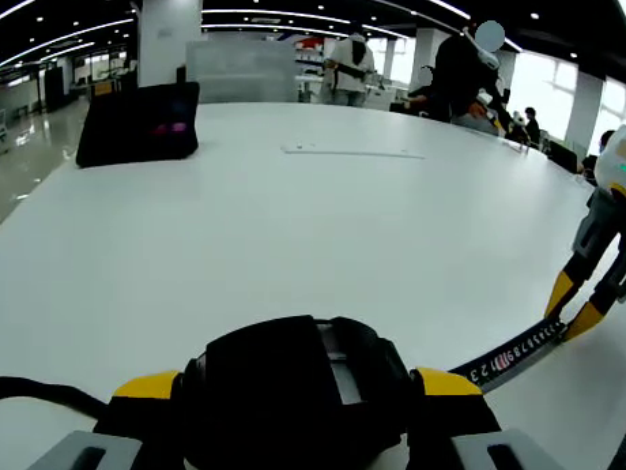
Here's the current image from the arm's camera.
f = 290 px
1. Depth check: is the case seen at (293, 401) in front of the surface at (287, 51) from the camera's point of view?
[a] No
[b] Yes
[b] Yes
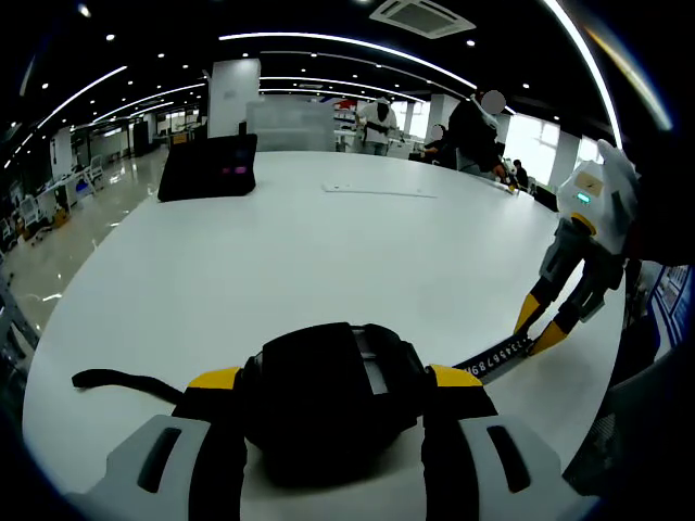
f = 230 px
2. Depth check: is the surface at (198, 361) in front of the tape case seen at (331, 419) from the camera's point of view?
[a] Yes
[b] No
[b] No
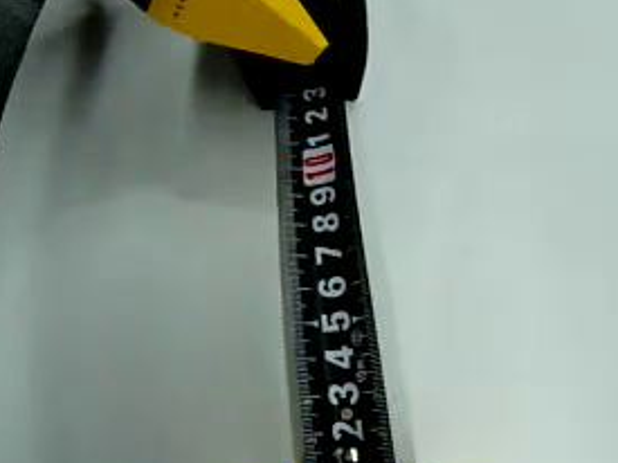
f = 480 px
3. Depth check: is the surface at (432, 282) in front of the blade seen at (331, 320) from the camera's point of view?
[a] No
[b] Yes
[a] No
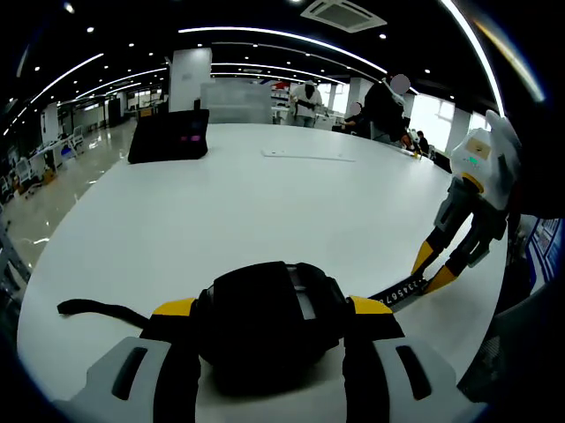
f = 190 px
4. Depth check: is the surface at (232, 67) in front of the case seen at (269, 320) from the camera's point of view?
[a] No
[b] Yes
[a] No
